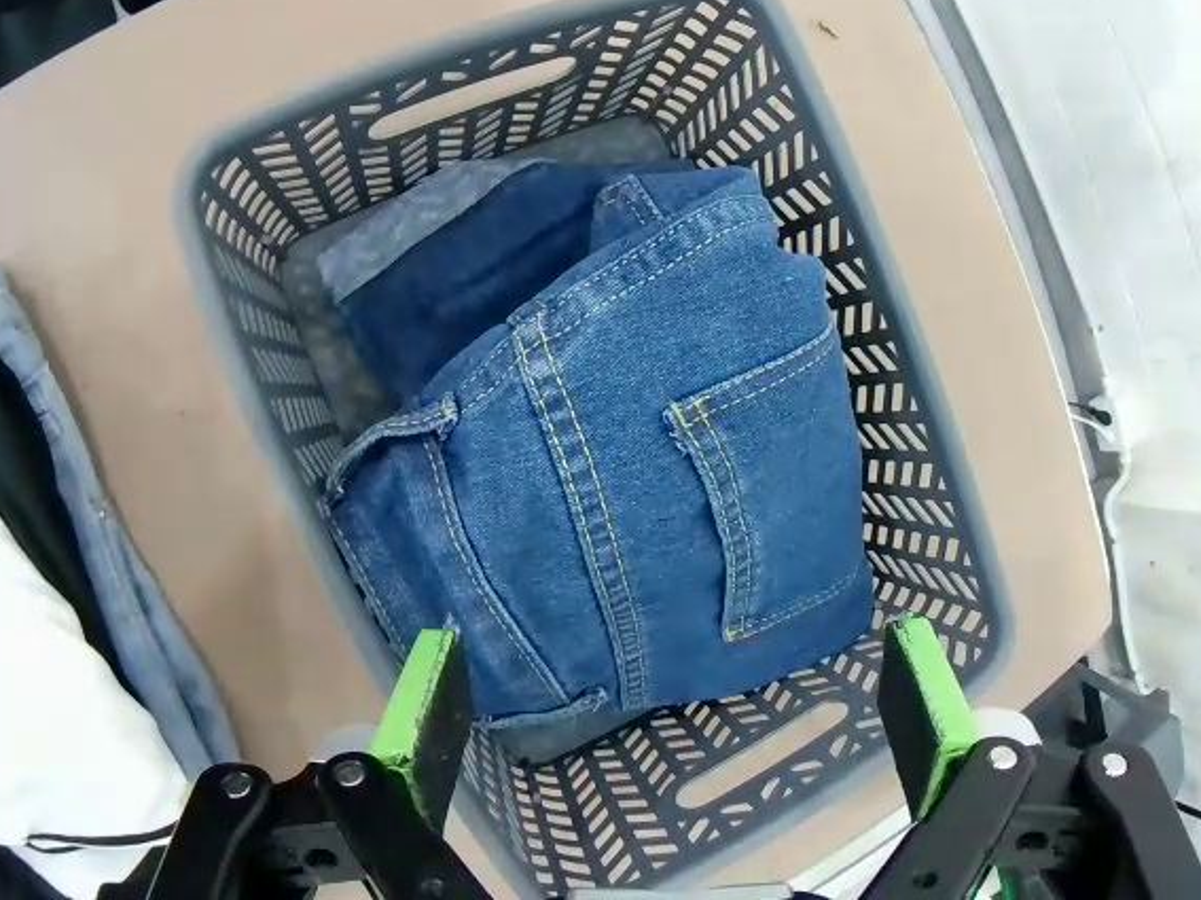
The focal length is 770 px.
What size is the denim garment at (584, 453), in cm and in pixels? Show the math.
Actual size ≈ 18.0 cm
Opposite edges: (324, 502), (847, 404)
Apparent size = √((847 - 324)² + (502 - 404)²) = 532 px
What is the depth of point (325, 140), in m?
0.241
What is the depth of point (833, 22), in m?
0.413
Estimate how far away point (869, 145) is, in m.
0.418
